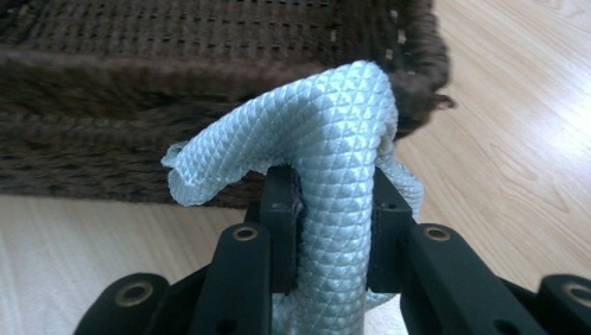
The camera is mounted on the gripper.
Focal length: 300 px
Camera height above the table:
18.2 cm
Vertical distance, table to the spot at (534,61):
0.0 cm
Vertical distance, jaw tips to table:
7.8 cm
